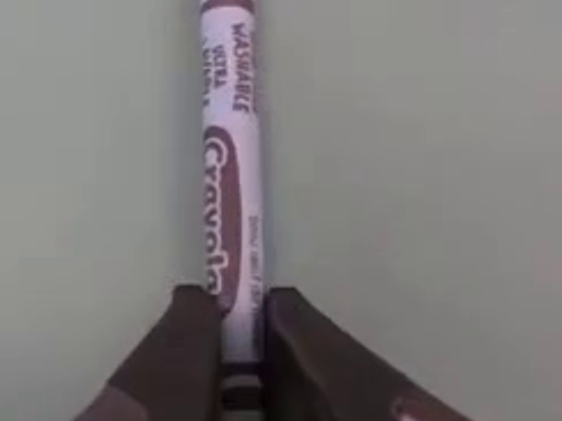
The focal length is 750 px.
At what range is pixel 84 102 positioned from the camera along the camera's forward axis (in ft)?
0.400

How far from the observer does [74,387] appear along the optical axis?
11.3 cm

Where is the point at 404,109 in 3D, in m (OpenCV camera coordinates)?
(0.020, -0.017, 0.128)

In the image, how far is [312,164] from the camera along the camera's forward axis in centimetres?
12.4

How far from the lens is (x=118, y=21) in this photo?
0.125 m

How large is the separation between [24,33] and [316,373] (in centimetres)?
8.0

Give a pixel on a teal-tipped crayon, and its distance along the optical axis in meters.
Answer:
(226, 125), 0.111 meters

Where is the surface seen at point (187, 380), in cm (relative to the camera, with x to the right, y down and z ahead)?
(-1.0, 1.7, 7.6)

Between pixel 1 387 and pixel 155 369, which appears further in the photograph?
pixel 1 387

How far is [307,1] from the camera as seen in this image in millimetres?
130

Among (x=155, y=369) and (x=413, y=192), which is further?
(x=413, y=192)

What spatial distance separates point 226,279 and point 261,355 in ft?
0.040

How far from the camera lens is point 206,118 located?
0.369ft

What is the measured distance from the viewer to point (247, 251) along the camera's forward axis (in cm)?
10.7

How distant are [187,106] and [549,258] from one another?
6.3cm

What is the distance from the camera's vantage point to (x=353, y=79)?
128mm
